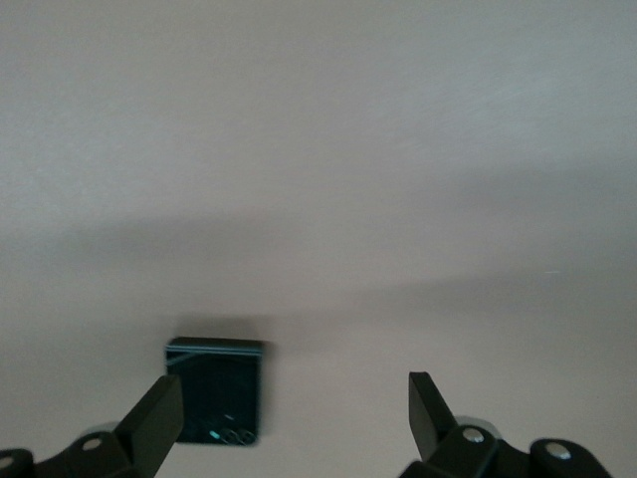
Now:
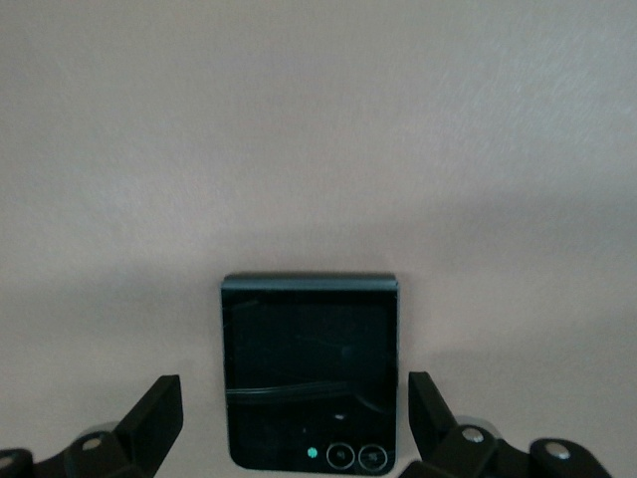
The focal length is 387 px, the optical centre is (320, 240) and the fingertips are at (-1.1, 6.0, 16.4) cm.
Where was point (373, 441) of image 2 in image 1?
[247, 430]
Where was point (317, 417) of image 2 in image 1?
[218, 417]
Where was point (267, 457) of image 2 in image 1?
[189, 436]
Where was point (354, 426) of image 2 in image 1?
[238, 422]
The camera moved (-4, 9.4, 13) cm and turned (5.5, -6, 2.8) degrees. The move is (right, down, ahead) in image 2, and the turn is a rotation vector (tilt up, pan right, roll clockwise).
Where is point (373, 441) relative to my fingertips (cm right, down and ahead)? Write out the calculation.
In image 1: (247, 430)
Lens distortion: small
With the camera's turn undone = (247, 430) rotated by (-5.5, 6, -2.8) degrees = (296, 478)
Disparity in x = 296 - 373 = -77 px
Pixels from centre = 296 - 320 = -24 px
Depth = (focal length * move right - pixels from centre * move ahead) / disparity = (387 * (-4) - (-24) * 13) / (-77) = (-1548 - (-312)) / (-77) = -1236 / (-77) = 16.1 cm
Right of the camera = (x - centre x) * depth / focal length = (373 - 320) * 16.1 / 387 = 2.2 cm
Down from the camera = (y - centre y) * depth / focal length = (441 - 240) * 16.1 / 387 = 8.4 cm
From the fingertips = (right, down, depth) - fingertips = (2.2, 8.4, 16.1) - (-1.1, 6.0, 16.4) = (3.3, 2.4, -0.3) cm
Would closing now pinch that exact spot? no
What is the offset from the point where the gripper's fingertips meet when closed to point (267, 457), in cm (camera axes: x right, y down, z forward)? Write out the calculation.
In image 1: (189, 436)
Lens distortion: small, but the parallax is too slight for a reliable depth
Depth ≈ 16.0 cm
Right of the camera = (x - centre x) * depth / focal length = (267 - 320) * 16.0 / 387 = -2.2 cm
Down from the camera = (y - centre y) * depth / focal length = (457 - 240) * 16.0 / 387 = 9.0 cm
From the fingertips = (right, down, depth) - fingertips = (-2.2, 9.0, 16.0) - (-1.1, 6.0, 16.4) = (-1.1, 3.0, -0.4) cm
Would closing now pinch that exact spot? no
